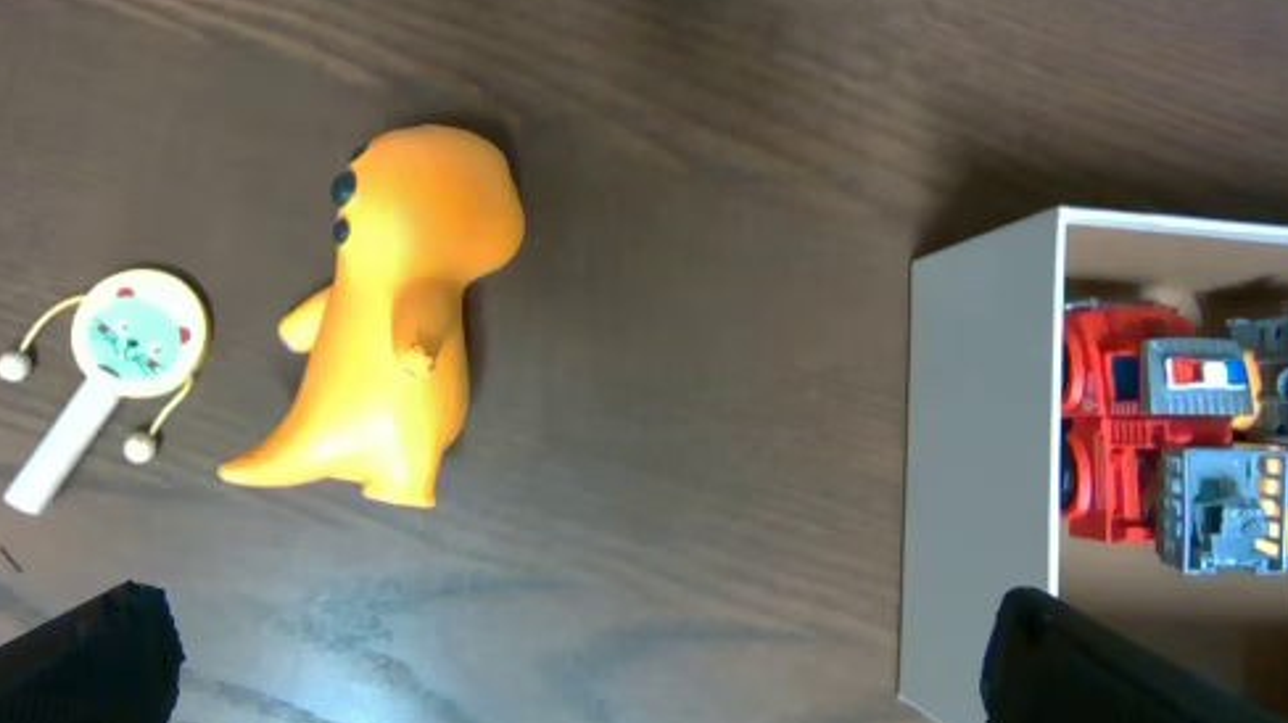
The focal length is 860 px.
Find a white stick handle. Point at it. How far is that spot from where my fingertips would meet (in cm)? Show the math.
Where the fingertips would meet: at (561, 634), depth ≈ 9.5 cm
White stick handle: at (91, 407), depth ≈ 32.9 cm
Forward = object depth - fingertip depth = 32.9 - 9.5 = 23.4 cm
Right of the fingertips ≈ -18.4 cm
Down from the fingertips ≈ -0.4 cm
Total distance = √(forward² + right² + down²) = √(23.4² + (-18.4)² + (-0.4)²) = 29.8 cm
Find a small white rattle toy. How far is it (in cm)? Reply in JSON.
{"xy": [143, 317], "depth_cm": 33.5}
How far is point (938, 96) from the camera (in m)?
0.38
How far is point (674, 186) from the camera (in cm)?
36.8
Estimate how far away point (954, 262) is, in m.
0.34
